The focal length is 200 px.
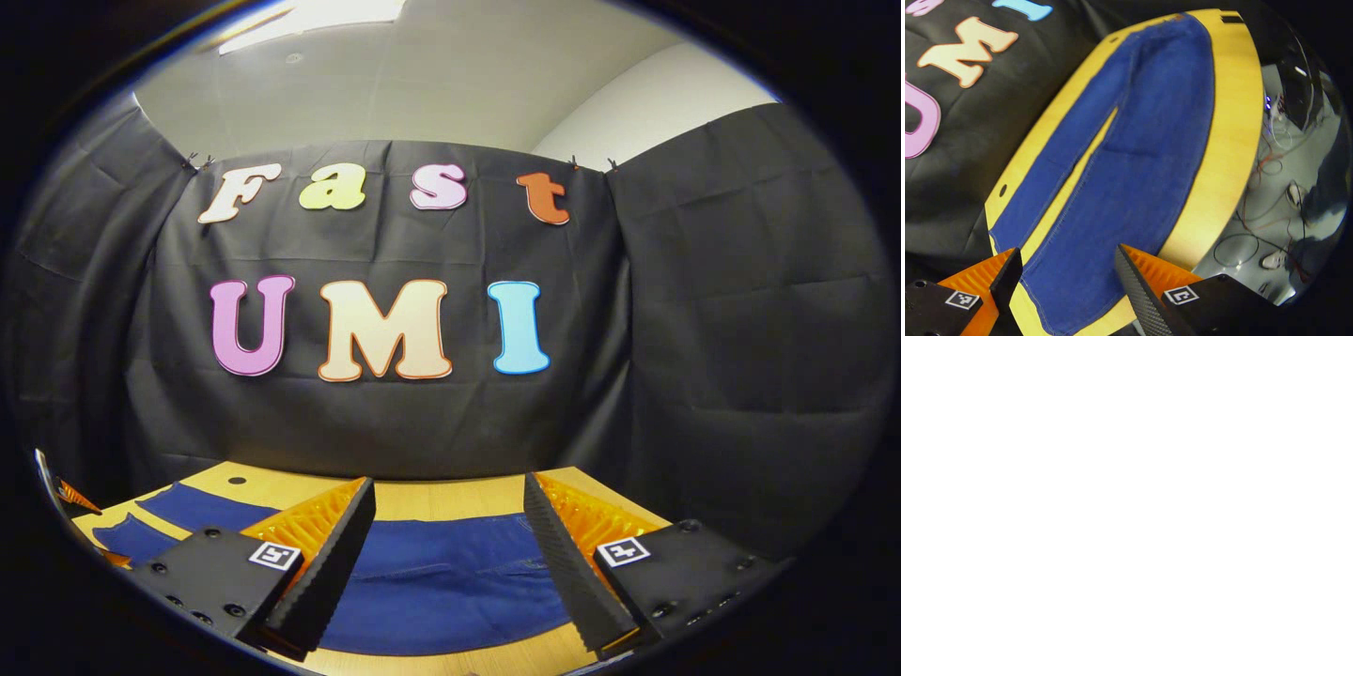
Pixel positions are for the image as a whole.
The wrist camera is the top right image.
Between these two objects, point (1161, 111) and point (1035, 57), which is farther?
point (1035, 57)

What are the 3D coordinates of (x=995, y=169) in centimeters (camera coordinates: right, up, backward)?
(-52.1, -0.6, -62.8)

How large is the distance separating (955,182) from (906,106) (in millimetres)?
404

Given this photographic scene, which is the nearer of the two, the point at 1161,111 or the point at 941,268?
the point at 1161,111

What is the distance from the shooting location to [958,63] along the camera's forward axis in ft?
1.27

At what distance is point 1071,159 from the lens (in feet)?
1.30

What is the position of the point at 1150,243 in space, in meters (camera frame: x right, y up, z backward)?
(0.030, -0.096, -0.206)

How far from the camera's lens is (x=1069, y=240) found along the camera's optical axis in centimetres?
27.2

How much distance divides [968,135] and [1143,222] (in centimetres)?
69.0

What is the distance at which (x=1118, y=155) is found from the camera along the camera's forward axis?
0.32 meters

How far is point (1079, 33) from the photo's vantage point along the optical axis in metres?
0.77

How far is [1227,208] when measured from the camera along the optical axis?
181 mm

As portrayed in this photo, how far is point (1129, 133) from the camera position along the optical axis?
0.33 metres

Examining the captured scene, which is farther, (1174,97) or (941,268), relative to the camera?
(941,268)

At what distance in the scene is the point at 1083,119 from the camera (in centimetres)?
46.3

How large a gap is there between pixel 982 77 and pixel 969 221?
2.227ft

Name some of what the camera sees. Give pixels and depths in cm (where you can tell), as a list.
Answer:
- grey floor (1288,155)
- jeans (1138,150): 30.1 cm
- tabletop (1228,150): 21.2 cm

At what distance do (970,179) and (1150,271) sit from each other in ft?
2.48
